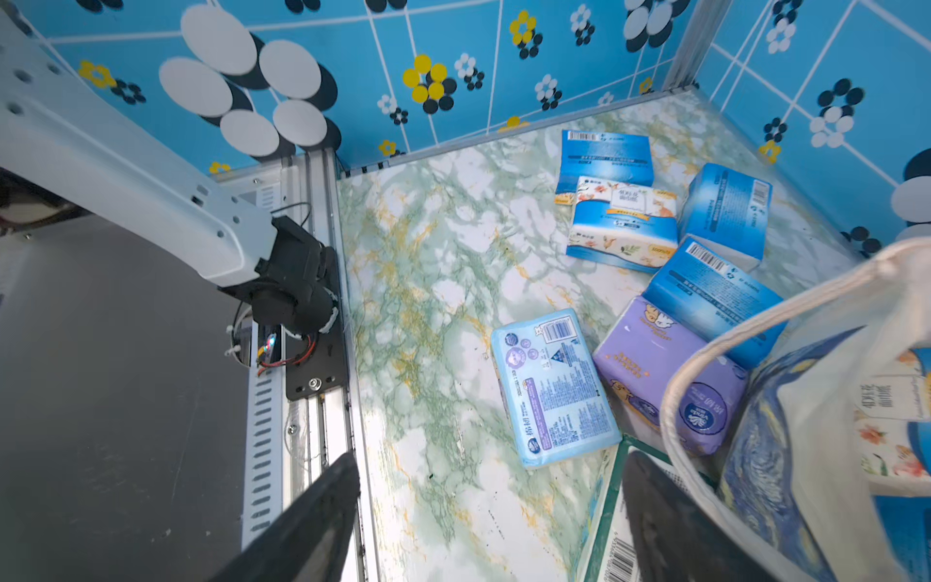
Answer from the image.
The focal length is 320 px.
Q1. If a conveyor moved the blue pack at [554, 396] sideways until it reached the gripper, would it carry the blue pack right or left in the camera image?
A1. left

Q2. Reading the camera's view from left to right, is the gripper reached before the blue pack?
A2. yes

